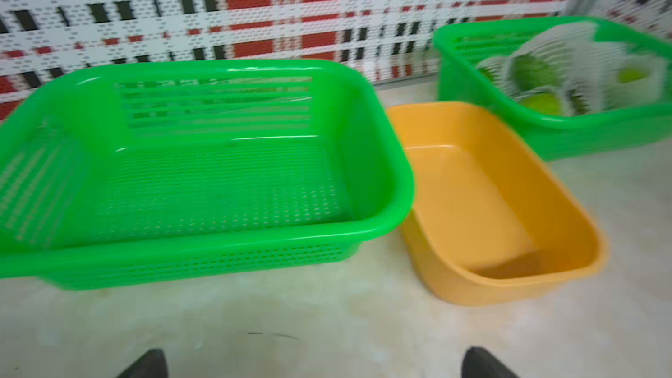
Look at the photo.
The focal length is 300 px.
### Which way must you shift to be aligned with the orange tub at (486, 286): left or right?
right

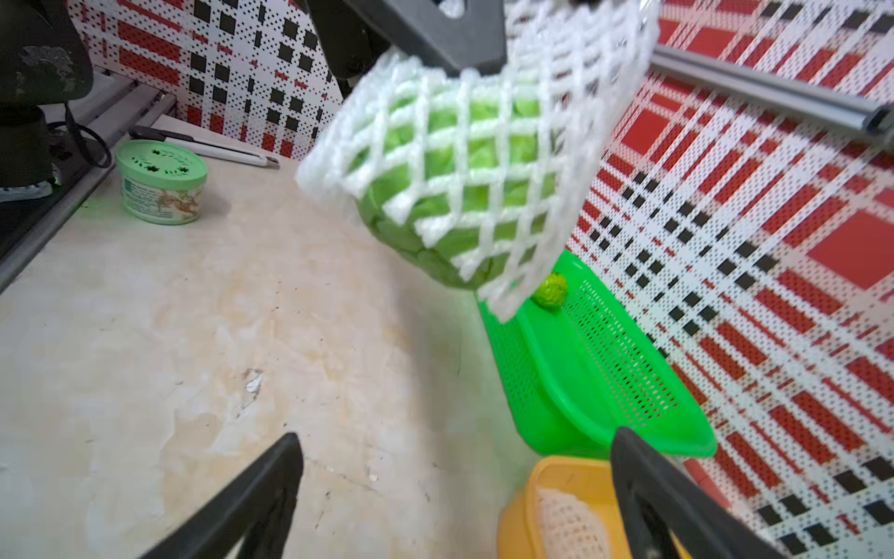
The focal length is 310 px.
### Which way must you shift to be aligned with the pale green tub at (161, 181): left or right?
left

